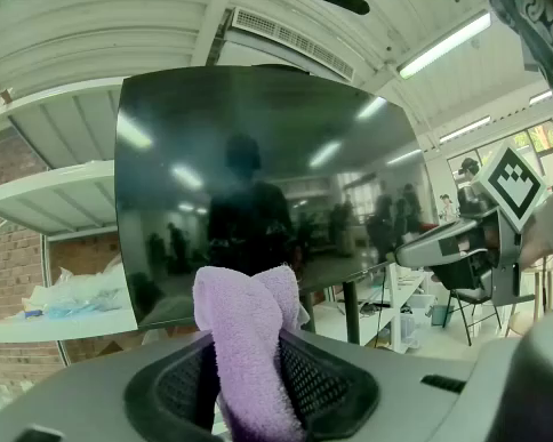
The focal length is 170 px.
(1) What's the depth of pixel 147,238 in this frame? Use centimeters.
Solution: 31.0 cm from the camera.
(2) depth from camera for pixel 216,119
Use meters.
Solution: 0.410 m.
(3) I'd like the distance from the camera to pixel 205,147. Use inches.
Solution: About 15.3 in.
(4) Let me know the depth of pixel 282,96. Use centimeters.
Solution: Somewhere near 50.0 cm.
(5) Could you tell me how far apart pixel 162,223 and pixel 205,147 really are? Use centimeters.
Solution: Roughly 20.8 cm in a straight line.
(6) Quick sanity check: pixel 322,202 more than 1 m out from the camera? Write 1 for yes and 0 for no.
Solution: 0
